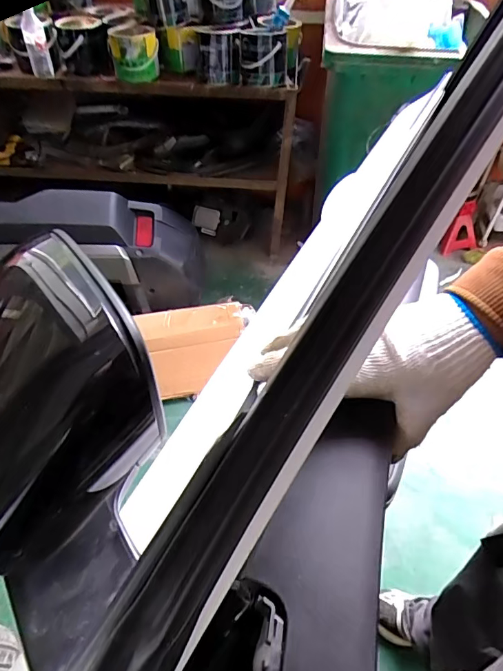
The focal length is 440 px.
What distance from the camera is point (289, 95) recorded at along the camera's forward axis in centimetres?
162.0

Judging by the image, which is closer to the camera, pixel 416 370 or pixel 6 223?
pixel 416 370

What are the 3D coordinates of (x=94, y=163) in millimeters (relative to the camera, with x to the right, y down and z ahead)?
(-624, -684, 1766)

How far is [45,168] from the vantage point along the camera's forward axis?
1836 mm

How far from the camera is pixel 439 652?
3.059 ft

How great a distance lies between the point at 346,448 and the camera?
348 millimetres

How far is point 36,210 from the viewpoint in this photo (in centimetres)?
153.1

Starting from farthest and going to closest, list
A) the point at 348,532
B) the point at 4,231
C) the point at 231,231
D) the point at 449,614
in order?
the point at 231,231
the point at 4,231
the point at 449,614
the point at 348,532

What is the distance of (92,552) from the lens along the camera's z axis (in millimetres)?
284

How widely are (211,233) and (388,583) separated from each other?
61.33 inches

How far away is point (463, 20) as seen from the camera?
144.7cm

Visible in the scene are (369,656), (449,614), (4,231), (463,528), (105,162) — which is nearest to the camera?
(369,656)

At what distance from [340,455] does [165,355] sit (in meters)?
1.225

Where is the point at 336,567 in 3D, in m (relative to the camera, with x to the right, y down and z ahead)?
(0.056, 0.153, 0.294)

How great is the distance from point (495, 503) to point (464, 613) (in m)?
0.529

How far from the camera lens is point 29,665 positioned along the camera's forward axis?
0.246 m

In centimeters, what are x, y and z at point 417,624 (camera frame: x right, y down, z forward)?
(38.6, 67.3, 103.4)

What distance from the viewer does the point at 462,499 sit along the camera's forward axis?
133.9cm

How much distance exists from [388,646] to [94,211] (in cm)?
157.0

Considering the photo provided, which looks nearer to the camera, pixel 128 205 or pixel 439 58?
pixel 439 58

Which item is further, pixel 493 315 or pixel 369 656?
pixel 493 315

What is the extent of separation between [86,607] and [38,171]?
1.958 metres

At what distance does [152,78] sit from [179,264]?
665 mm
